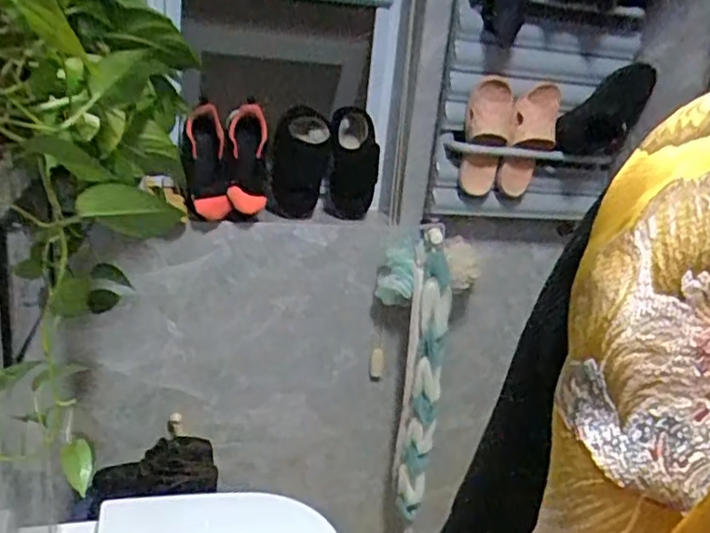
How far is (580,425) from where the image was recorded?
206mm

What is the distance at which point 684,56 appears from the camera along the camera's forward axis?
1.296 metres

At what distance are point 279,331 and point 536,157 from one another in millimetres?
719

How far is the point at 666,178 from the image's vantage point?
216 millimetres

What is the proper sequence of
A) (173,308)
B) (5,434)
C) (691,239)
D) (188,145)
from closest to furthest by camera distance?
(691,239) < (5,434) < (188,145) < (173,308)

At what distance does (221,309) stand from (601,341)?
4.534ft

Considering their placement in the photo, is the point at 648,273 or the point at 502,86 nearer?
the point at 648,273

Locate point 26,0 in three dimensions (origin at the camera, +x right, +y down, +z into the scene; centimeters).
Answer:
(-25.9, -21.0, 52.5)

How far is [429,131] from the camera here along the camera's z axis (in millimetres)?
1568

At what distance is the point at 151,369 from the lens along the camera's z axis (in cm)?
151.7

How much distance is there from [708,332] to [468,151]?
1.303 m

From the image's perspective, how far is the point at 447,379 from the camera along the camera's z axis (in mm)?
1694

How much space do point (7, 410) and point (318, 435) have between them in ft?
3.164

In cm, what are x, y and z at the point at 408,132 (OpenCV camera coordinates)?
(12.2, -30.3, 151.3)

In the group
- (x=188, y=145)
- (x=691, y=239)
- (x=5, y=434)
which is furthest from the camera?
(x=188, y=145)

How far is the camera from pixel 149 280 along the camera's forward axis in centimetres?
145.8

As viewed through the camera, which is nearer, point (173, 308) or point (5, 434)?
point (5, 434)

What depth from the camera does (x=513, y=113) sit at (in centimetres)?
144.1

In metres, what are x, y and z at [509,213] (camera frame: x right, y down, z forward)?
(0.356, -0.122, 1.541)

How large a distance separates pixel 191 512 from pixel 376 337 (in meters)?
0.558

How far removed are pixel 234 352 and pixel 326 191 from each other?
0.445m

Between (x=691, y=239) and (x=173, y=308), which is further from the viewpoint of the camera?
(x=173, y=308)

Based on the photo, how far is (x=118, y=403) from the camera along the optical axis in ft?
4.912
